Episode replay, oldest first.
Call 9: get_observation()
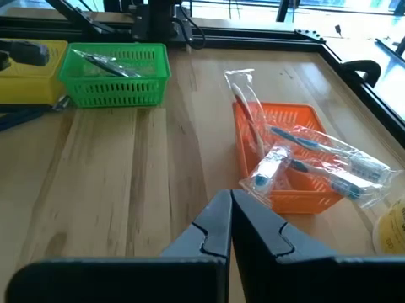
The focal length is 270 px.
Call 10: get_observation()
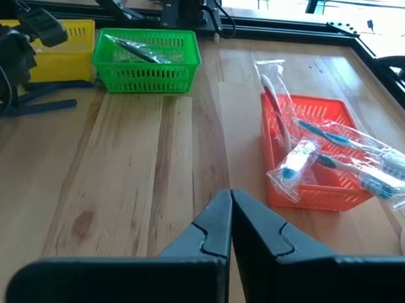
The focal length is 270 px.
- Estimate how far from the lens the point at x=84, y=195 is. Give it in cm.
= 29.6
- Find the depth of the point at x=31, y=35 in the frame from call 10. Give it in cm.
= 31.3
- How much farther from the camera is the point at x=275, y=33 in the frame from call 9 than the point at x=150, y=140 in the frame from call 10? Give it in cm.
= 30.5
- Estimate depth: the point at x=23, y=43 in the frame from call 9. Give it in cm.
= 30.3
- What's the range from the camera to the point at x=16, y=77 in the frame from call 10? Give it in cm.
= 27.1
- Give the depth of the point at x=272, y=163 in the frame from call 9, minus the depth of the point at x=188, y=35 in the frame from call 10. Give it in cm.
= -18.9
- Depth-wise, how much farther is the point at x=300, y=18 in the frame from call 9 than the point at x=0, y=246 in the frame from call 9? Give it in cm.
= 299.9
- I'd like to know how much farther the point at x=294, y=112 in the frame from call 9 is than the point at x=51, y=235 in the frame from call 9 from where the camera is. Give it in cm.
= 10.3
